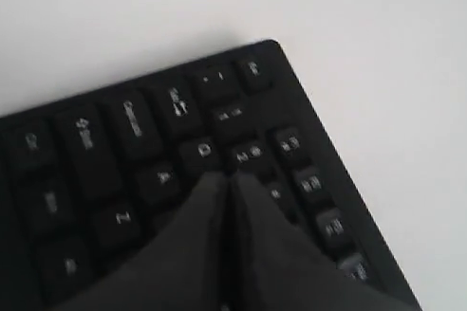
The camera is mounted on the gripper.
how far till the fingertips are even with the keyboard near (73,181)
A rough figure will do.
approximately 0.05m
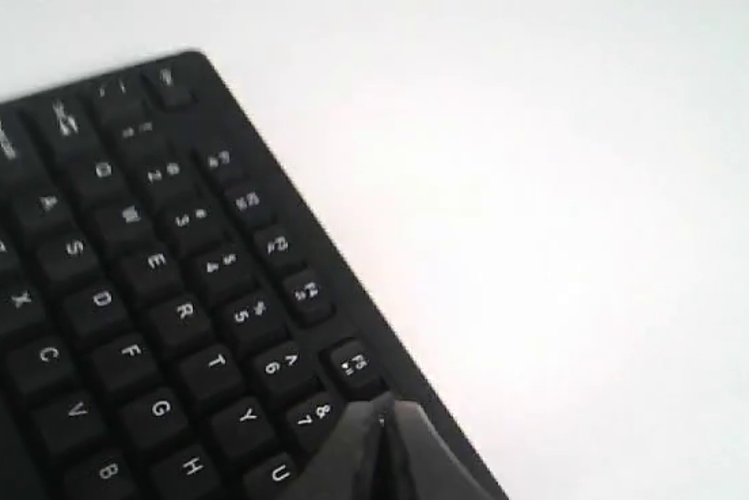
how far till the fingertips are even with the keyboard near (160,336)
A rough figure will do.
approximately 0.08m
